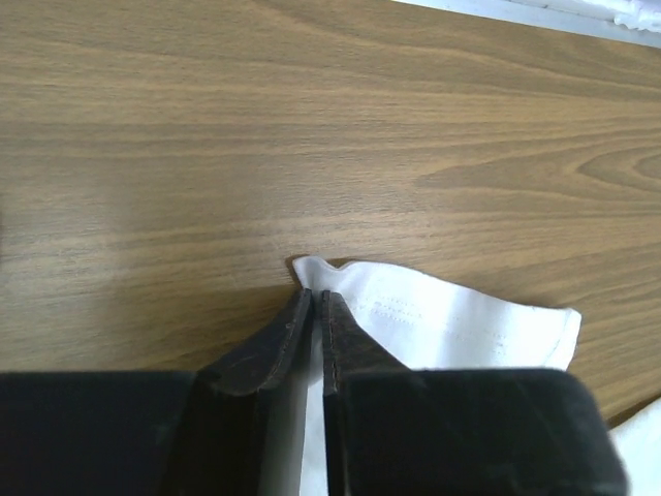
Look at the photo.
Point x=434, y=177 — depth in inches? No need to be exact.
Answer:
About 7 inches
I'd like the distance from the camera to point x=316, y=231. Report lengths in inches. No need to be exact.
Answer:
About 6 inches
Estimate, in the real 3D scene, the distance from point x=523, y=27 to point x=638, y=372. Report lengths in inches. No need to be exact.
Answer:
About 8 inches
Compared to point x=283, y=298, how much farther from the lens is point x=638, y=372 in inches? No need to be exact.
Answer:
About 3 inches
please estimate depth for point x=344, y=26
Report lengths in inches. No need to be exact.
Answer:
About 6 inches
